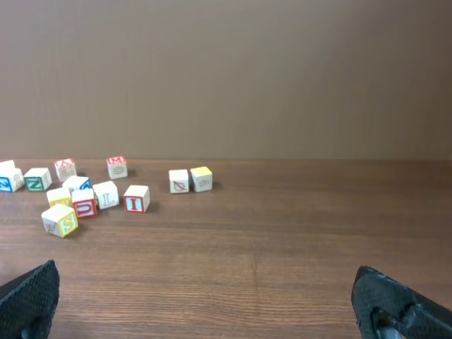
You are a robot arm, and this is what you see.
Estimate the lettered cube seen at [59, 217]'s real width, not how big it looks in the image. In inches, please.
1.8 in.
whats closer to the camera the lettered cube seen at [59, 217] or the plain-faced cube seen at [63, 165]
The lettered cube.
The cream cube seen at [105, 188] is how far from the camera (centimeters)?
46.1 cm.
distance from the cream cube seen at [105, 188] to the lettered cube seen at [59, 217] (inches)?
3.3 in.
